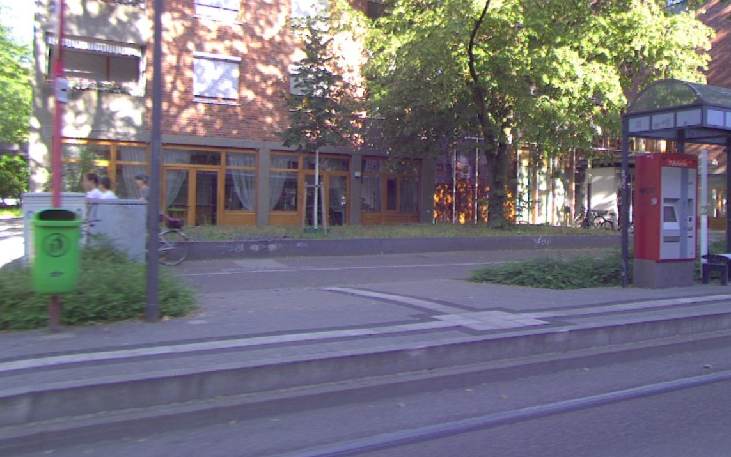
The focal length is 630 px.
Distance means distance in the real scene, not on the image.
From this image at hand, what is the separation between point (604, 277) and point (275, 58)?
1795 cm

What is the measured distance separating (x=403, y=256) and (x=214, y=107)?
12395mm

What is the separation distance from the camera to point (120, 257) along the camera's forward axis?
8319mm

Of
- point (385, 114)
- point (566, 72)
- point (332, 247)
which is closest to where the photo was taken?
point (332, 247)

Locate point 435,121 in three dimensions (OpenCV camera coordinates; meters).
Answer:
(2.94, -4.30, 25.96)

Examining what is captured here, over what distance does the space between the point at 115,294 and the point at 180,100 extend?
58.4 feet

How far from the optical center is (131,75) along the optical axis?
24.3 m

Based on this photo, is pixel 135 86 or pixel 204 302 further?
pixel 135 86

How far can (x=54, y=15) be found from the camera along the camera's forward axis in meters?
5.58

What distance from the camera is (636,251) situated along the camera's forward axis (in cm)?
942

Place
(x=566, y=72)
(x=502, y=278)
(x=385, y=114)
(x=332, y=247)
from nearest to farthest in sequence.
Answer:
1. (x=502, y=278)
2. (x=332, y=247)
3. (x=566, y=72)
4. (x=385, y=114)

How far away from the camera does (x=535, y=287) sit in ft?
27.8

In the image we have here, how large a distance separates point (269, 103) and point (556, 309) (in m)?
19.7

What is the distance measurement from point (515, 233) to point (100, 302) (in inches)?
552

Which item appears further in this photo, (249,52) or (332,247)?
(249,52)

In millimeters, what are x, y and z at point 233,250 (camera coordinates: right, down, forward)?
(-3019, 476, 14753)

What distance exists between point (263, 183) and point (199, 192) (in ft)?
16.6

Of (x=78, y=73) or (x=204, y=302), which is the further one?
(x=78, y=73)

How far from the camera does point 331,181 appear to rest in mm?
26483

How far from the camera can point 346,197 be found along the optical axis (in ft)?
87.2

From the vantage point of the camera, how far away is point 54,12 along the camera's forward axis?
5551 mm

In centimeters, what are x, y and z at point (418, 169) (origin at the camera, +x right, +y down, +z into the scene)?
(240, -255, 2809)

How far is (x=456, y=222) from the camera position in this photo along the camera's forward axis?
846 inches
